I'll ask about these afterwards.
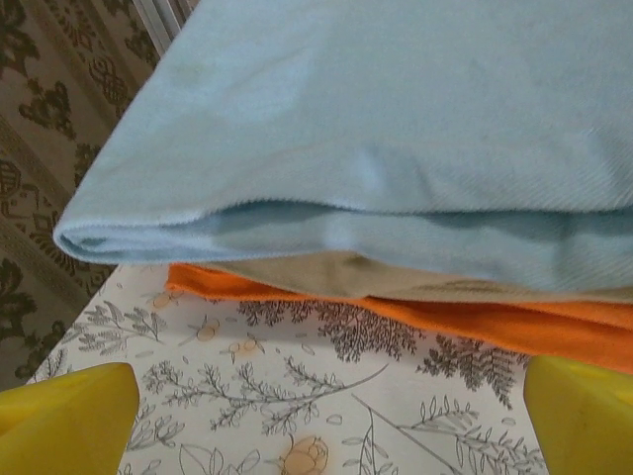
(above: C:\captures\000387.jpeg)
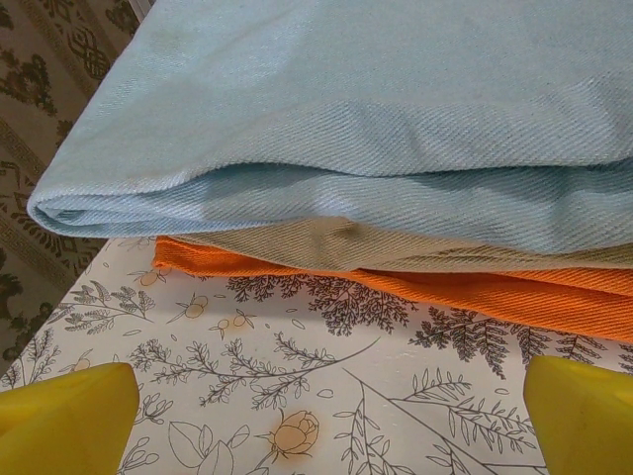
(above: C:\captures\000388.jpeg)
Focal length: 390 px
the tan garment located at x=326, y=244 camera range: 163 mm
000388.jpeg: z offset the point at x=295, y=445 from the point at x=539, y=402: 68 mm
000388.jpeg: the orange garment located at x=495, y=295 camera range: 167 mm
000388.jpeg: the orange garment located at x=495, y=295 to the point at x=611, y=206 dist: 78 mm
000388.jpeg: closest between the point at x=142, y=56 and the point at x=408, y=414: the point at x=408, y=414
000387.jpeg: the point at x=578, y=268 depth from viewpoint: 104 mm
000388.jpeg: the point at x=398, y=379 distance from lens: 164 mm
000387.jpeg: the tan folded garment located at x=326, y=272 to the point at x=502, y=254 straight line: 78 mm
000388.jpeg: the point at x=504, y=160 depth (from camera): 101 mm
